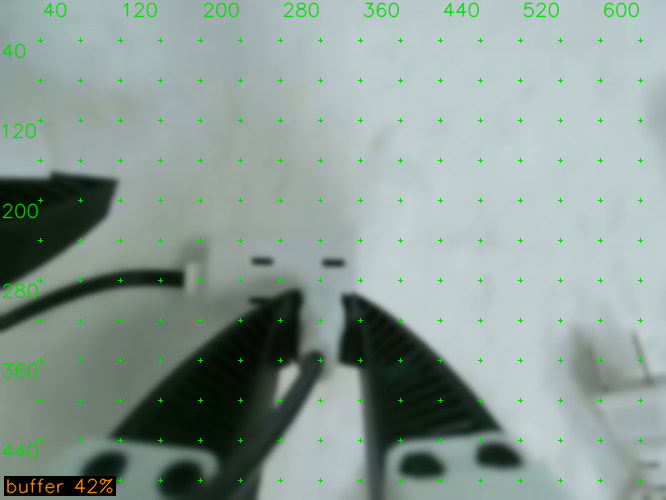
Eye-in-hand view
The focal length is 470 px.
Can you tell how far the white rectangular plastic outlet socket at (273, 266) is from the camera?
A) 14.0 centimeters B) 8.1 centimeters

A

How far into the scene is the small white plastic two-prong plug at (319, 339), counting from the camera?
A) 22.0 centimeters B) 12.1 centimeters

B

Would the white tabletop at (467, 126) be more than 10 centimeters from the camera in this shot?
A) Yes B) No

A

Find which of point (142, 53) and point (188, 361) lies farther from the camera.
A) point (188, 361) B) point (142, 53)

B

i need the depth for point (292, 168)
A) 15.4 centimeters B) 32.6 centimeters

A

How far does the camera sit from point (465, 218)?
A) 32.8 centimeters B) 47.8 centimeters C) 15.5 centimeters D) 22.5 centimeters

C

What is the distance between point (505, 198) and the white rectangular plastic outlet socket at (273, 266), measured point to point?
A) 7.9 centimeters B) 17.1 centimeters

A

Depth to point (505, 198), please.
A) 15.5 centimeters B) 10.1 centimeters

A

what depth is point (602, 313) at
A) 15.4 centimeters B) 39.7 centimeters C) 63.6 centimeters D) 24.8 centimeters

A

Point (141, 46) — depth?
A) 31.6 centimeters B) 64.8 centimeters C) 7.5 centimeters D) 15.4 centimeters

D

